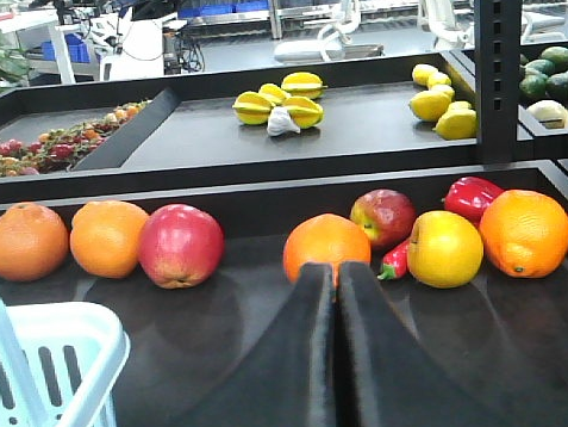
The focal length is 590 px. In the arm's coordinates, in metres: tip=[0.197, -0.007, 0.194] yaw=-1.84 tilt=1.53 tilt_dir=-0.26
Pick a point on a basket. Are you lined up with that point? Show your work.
Basket: pixel (56, 402)
Spot straight below the gripper: below the picture
Error right in the picture ≈ -0.202 m
Error up in the picture ≈ 0.205 m
Picture right, in the arm's axes = (cos(yaw), sin(yaw)) = (cos(-1.84), sin(-1.84)) = (-0.266, -0.964)
Picture up, in the arm's axes = (-sin(yaw), cos(yaw)) = (0.964, -0.266)
Move = error right × picture right + error up × picture up = -0.202 × (-0.266, -0.964) + 0.205 × (0.964, -0.266) = (0.251, 0.140) m
Target = tip + move = (0.197, -0.007) + (0.251, 0.140) = (0.448, 0.133) m
Distance to move = √(0.251² + 0.140²) = 0.287 m
Lined up (within 0.02 m)? 0.287 ≥ 0.02, so no
